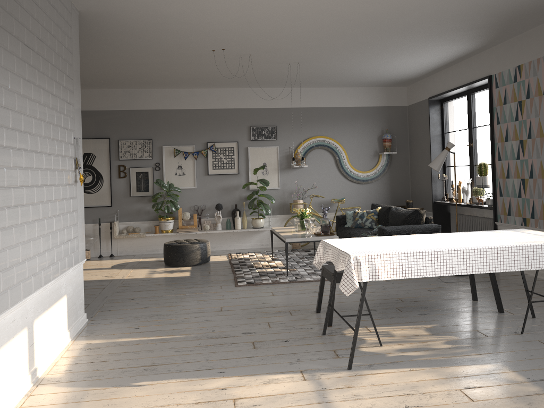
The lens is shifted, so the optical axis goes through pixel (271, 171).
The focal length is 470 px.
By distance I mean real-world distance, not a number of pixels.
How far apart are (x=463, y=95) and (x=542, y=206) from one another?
102 inches

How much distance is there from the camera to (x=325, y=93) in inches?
355

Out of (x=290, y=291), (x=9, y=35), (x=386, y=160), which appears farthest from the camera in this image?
(x=386, y=160)

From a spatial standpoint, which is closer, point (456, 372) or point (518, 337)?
point (456, 372)

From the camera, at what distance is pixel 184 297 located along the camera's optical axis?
17.4ft

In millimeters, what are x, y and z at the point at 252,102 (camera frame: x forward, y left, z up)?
(8820, 364, 1296)

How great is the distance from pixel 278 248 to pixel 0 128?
6.34 m

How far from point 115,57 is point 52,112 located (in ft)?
9.38

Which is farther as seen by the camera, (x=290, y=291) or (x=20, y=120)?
(x=290, y=291)

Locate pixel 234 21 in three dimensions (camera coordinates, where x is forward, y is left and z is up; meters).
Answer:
(5.03, 0.41, 1.61)

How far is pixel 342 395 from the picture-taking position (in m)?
2.82

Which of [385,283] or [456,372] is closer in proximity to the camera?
[456,372]

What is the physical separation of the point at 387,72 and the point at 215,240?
4251mm

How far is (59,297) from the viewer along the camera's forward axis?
12.4 ft

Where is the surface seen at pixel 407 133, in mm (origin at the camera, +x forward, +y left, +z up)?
(9229, -2655, 762)

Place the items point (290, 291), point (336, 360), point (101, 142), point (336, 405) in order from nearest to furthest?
point (336, 405) → point (336, 360) → point (290, 291) → point (101, 142)

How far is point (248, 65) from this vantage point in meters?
7.00

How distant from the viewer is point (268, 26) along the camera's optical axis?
206 inches

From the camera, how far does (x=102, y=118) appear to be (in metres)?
8.45

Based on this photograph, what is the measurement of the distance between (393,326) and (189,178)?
5.39 m

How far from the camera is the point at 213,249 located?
8.67 meters

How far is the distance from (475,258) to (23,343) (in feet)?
10.1

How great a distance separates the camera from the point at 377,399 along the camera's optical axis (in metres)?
2.75
